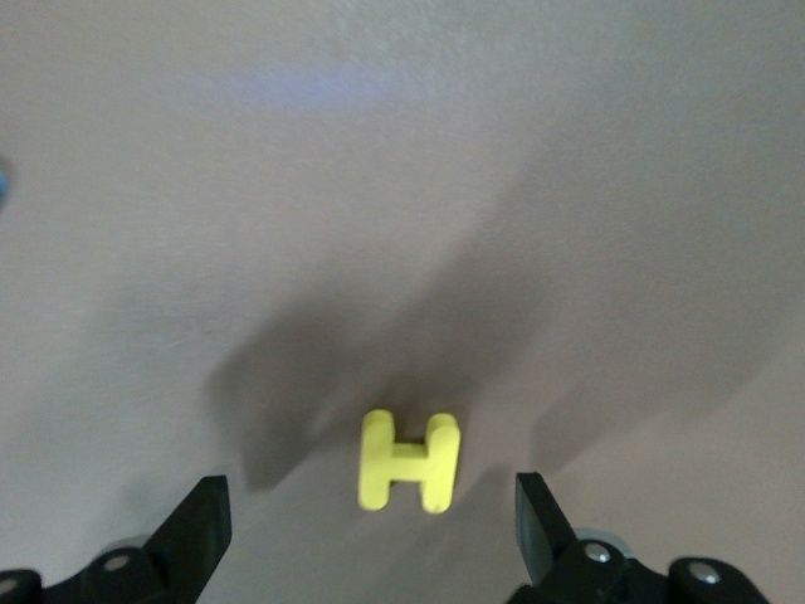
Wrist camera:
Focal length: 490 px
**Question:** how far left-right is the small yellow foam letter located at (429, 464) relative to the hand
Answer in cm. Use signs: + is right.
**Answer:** 1.8

